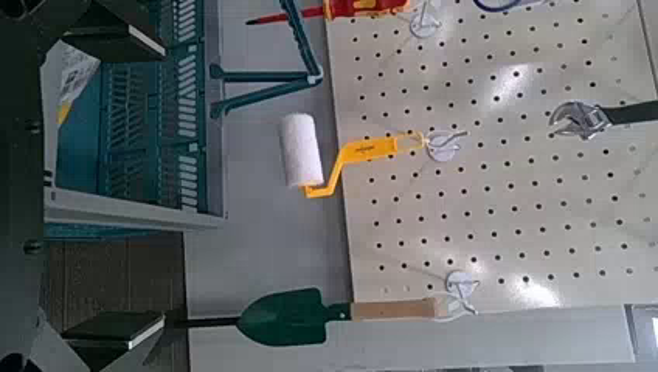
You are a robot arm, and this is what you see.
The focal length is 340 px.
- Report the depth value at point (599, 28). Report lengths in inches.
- roughly 16.7 in
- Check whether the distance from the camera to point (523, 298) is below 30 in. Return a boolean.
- true
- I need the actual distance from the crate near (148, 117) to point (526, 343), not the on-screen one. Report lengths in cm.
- roughly 53.8 cm
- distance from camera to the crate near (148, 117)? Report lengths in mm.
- roughly 373 mm
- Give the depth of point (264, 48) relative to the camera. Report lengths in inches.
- roughly 20.8 in
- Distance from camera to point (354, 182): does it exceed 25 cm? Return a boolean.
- true
